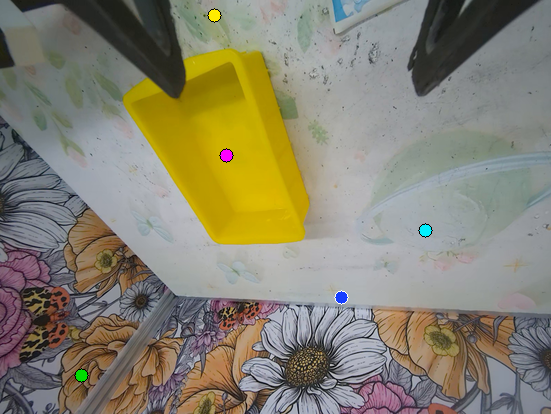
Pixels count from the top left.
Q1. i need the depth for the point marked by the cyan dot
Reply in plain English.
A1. It's about 350 millimetres away.

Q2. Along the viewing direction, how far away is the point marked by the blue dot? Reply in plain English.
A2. 526 millimetres, roughly.

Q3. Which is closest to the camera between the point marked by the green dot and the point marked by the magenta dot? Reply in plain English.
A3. It's the point marked by the magenta dot.

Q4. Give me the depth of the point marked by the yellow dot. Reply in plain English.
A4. That's 288 millimetres.

